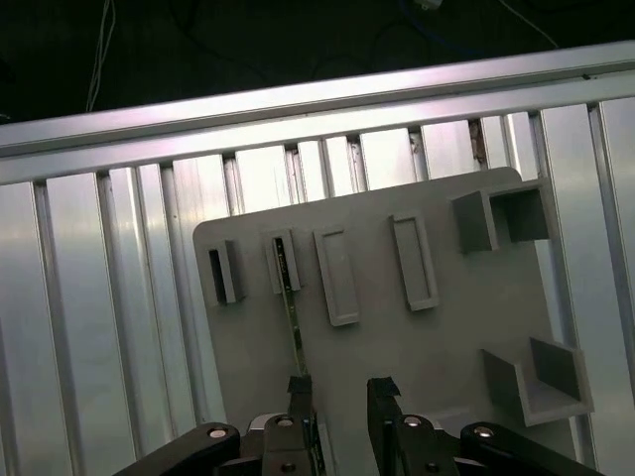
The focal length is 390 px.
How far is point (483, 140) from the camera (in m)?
0.254
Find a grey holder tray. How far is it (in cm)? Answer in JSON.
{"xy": [398, 299], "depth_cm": 24.0}
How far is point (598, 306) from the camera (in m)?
0.251
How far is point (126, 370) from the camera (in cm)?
24.4
